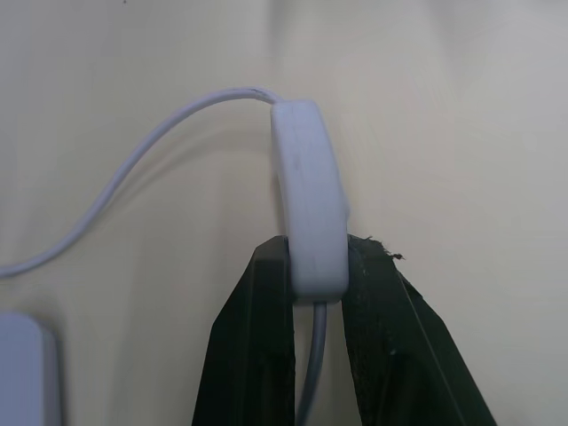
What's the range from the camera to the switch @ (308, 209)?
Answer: The switch @ (308, 209) is at a depth of 7.9cm.
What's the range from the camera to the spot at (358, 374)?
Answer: The spot at (358, 374) is at a depth of 7.5cm.
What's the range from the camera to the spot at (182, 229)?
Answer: The spot at (182, 229) is at a depth of 13.0cm.
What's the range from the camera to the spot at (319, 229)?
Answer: The spot at (319, 229) is at a depth of 7.7cm.
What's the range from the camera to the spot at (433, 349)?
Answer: The spot at (433, 349) is at a depth of 6.2cm.
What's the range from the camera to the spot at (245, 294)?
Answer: The spot at (245, 294) is at a depth of 7.1cm.
